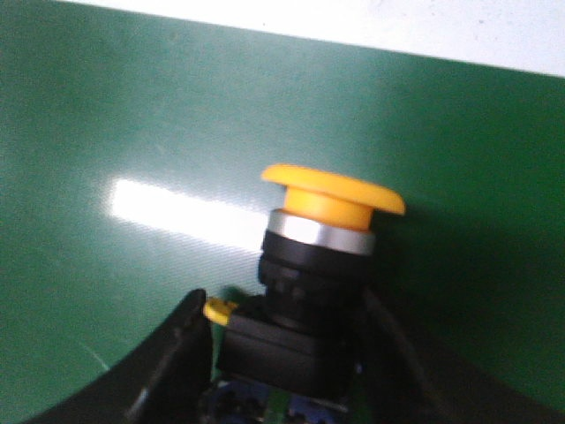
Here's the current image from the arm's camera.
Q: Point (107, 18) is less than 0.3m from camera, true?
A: Yes.
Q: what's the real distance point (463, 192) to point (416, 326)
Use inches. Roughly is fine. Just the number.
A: 2
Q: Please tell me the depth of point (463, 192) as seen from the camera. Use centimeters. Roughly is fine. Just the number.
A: 13
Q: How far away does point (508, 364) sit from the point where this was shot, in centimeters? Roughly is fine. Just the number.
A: 12
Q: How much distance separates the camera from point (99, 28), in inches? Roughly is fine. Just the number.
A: 6
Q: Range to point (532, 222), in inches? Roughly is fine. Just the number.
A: 5
